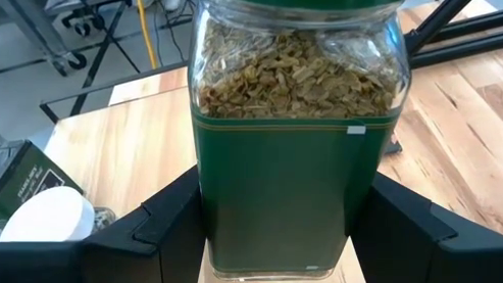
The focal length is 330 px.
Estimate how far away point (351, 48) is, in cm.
6.2
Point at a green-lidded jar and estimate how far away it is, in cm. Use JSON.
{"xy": [301, 75], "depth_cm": 6.3}
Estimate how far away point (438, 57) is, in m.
0.529
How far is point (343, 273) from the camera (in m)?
0.351
